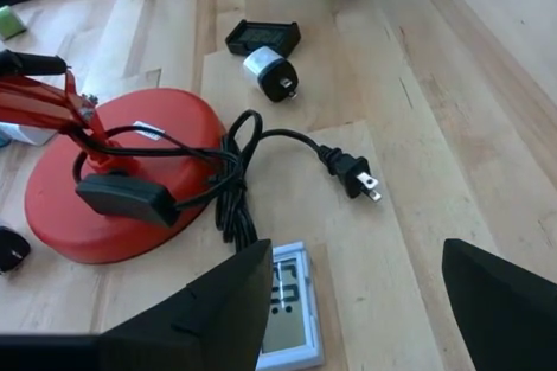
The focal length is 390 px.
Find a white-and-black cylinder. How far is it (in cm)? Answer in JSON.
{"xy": [268, 70], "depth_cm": 28.9}
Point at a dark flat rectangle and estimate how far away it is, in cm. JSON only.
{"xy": [262, 32], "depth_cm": 35.0}
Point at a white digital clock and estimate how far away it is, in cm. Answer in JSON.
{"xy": [287, 305], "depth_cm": 19.3}
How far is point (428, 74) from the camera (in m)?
0.292
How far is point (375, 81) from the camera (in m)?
0.300
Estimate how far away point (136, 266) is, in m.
0.241
